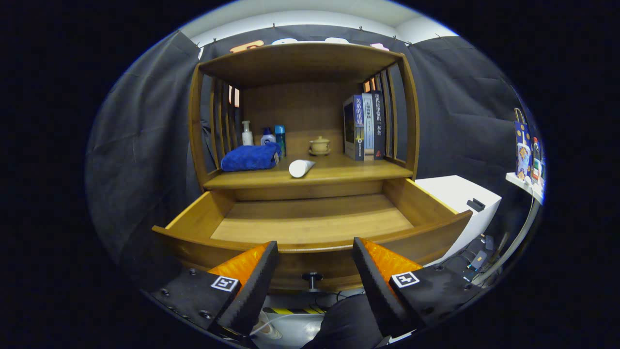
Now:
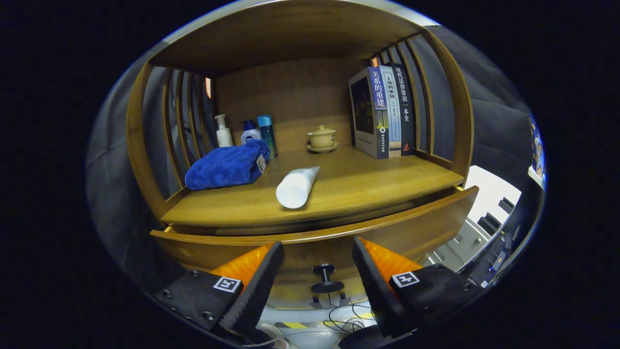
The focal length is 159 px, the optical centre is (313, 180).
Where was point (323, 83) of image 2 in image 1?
[324, 106]
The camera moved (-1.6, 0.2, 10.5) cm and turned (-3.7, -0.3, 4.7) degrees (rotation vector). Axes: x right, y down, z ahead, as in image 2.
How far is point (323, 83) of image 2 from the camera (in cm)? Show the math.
Same point in image 1: (324, 106)
Lens distortion: too large to triangulate
Depth ≈ 45.5 cm
